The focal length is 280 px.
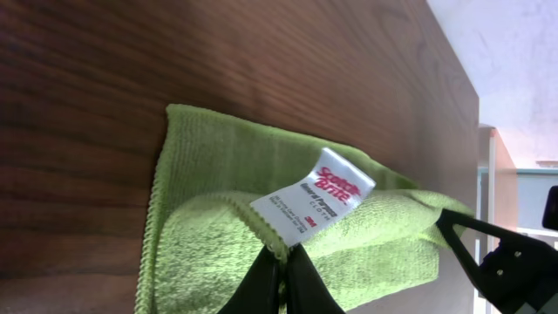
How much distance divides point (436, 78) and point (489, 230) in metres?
0.298

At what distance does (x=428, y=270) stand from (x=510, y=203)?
1.618 meters

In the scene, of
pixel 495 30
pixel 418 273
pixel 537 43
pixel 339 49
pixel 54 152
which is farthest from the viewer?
pixel 537 43

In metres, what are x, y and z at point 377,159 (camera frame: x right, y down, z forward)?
(0.101, 0.002, 0.295)

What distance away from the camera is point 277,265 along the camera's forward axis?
3.08 inches

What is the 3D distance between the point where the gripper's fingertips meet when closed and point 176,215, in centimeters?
5.6

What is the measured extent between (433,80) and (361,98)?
0.855ft

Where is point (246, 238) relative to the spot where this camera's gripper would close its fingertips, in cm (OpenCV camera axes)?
(-1.7, 0.7, 4.8)

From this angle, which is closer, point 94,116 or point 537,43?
point 94,116

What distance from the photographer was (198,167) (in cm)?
13.6

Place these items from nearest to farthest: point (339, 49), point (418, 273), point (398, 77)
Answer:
point (339, 49) < point (418, 273) < point (398, 77)

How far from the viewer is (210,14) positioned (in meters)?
0.143

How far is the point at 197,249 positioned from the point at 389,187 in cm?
23.1

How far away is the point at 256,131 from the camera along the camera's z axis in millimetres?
165

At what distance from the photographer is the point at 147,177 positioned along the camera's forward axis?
0.395 feet

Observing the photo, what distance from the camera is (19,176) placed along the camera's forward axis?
9.0cm

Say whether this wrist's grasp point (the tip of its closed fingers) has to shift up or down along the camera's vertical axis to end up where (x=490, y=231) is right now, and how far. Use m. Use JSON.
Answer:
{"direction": "down", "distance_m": 0.031}

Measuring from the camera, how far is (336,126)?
0.235 meters

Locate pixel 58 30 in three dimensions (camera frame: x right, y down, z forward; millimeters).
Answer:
(-77, -44, 97)

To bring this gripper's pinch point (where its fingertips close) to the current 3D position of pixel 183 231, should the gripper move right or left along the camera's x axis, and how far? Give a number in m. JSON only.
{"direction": "left", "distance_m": 0.043}

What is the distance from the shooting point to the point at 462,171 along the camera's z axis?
633 mm

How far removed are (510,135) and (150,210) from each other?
1.440 metres

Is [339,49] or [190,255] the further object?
[339,49]

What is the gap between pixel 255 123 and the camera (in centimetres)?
16.5

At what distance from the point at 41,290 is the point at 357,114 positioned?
24.0cm

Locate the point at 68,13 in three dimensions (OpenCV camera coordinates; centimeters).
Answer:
(-7.5, -5.1, 9.9)

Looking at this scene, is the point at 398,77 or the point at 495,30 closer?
the point at 398,77
